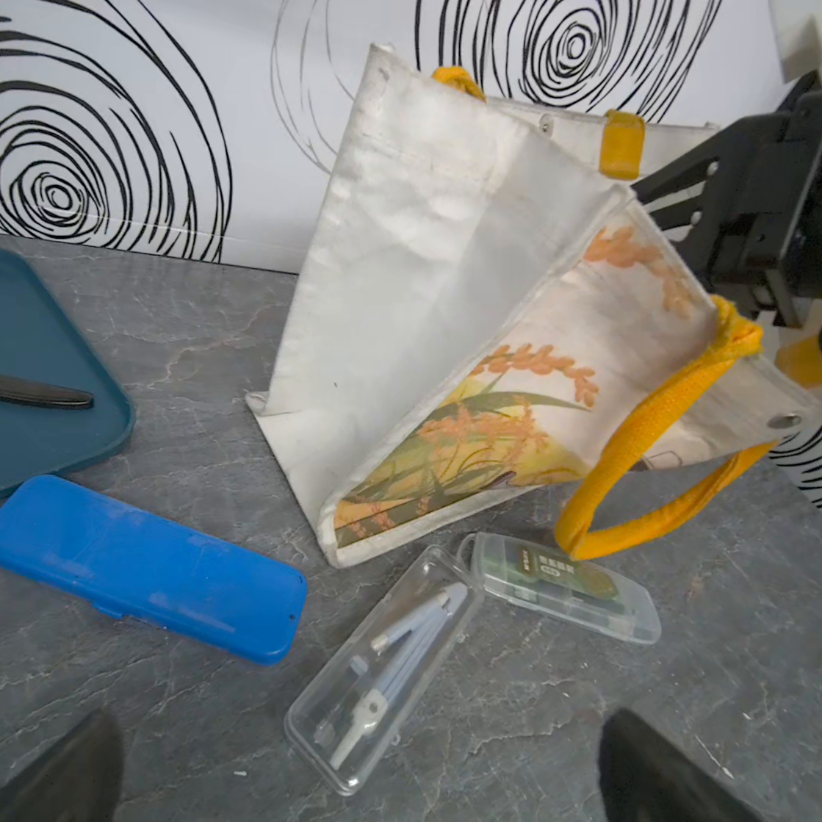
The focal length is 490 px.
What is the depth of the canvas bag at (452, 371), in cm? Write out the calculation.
Real span: about 23.3 cm
Edges: (303, 510), (636, 202)
Apparent span = sqrt((636 - 303)^2 + (510 - 202)^2) = 454 px
Distance from the camera = focal length * real span / apparent span = 490 * 23.3 / 454 = 25.1 cm
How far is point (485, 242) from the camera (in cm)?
23.5
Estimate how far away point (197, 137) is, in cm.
44.8
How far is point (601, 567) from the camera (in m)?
0.345
